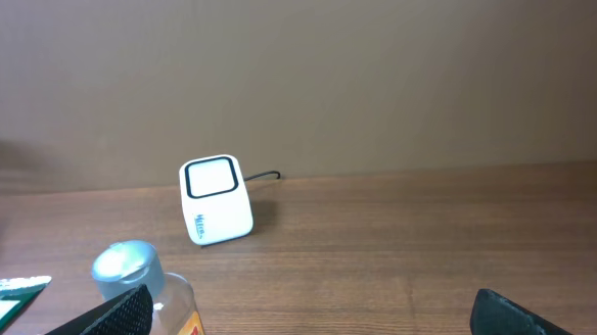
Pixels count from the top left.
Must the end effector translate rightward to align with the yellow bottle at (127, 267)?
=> No
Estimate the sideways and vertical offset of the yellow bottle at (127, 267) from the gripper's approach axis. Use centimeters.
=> The gripper should go 9.4 centimeters left and 3.7 centimeters down.
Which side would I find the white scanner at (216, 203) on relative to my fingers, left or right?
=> Left, as far as I can tell.
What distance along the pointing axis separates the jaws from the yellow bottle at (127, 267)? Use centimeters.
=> 6.2 centimeters in the pointing direction.
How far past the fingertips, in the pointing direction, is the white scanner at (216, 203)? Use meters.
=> That'd be 0.325 meters.
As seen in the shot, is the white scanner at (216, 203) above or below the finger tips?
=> In the shot, the white scanner at (216, 203) is above the finger tips.
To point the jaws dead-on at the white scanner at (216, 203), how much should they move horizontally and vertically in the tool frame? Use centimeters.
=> Go 13.1 centimeters left and 14.1 centimeters down.
